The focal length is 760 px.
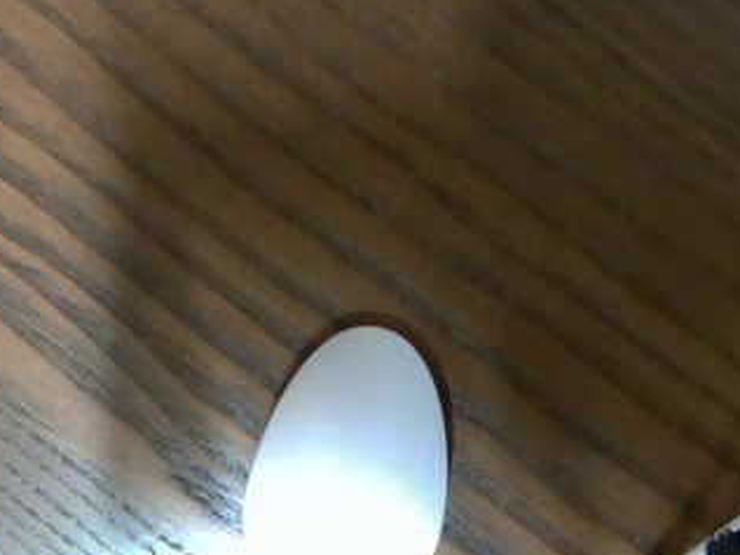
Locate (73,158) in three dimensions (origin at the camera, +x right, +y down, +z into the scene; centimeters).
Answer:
(-5.2, -2.1, 13.2)

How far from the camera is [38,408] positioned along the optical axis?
0.133 metres

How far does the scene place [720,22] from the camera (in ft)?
0.435

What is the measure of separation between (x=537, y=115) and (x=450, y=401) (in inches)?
2.04

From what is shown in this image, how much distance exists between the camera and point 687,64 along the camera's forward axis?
133 millimetres

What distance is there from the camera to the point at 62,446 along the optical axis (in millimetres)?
133

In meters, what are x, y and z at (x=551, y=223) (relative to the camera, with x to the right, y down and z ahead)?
(0.031, -0.009, 0.133)

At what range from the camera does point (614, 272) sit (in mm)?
134

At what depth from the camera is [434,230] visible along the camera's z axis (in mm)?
133

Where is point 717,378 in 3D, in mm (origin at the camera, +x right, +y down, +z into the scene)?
(61, 18, 135)

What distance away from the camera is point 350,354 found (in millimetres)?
131

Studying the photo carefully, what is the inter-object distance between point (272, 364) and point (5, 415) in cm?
4.9

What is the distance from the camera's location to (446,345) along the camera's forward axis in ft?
0.439

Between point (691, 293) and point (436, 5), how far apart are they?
6.7 cm

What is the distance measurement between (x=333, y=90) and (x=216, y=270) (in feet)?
0.122

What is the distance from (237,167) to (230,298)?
0.075 ft

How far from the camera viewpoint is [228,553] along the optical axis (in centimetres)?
13.4
